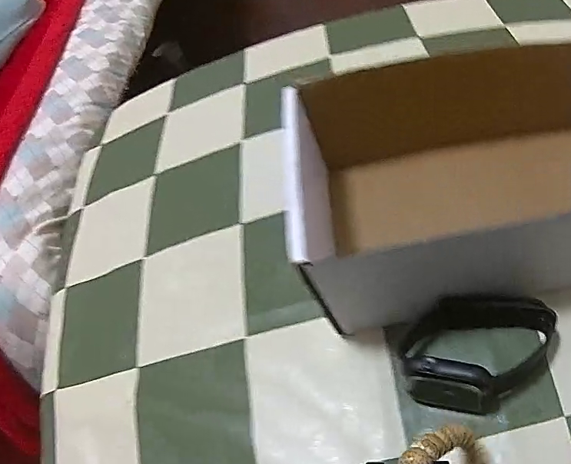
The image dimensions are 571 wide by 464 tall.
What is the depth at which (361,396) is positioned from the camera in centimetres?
21.4

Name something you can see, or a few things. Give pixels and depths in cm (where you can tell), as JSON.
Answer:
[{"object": "open white cardboard box", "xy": [500, 261], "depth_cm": 18.5}, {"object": "green-and-cream checked table", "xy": [216, 399], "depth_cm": 24.1}, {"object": "wooden bead bracelet", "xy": [446, 457]}, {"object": "black smart band", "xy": [477, 353]}]

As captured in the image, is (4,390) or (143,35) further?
(143,35)

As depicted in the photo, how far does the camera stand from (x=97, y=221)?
367 mm

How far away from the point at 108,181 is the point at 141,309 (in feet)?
0.484

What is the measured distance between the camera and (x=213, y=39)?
57.24 inches

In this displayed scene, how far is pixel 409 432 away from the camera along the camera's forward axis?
0.196 m

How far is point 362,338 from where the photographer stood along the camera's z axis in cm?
23.1

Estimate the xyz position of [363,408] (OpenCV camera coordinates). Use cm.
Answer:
(3.6, 8.3, 21.0)

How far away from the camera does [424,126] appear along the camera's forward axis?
0.274 meters

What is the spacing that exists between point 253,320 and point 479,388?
131 millimetres

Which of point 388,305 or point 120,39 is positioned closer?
point 388,305

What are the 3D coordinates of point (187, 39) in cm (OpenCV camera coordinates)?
(-36.6, -67.2, 152.7)

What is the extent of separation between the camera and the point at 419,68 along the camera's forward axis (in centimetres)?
24.3

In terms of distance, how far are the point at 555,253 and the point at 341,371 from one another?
0.385 ft

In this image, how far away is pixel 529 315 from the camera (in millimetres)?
196

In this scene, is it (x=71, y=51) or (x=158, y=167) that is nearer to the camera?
(x=158, y=167)

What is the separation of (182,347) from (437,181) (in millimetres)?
178
